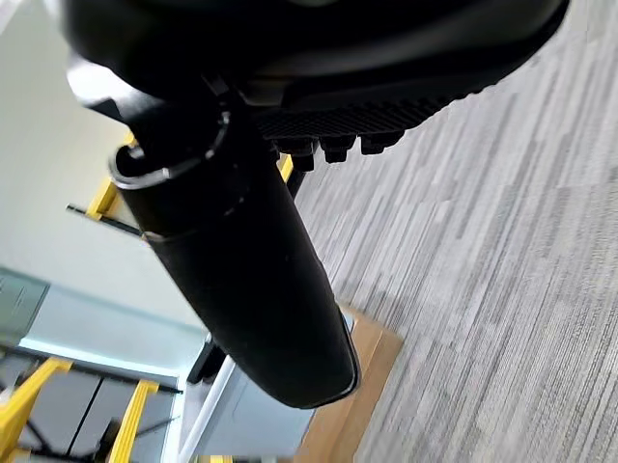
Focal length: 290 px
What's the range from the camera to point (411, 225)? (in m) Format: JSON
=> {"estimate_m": 1.028}
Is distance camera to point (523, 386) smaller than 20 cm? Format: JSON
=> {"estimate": false}
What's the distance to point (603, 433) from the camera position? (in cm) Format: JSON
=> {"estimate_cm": 41.7}
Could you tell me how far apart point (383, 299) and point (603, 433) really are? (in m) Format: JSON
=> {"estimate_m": 0.604}
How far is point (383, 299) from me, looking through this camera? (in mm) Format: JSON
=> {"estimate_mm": 985}
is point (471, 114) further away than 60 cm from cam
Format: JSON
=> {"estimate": true}
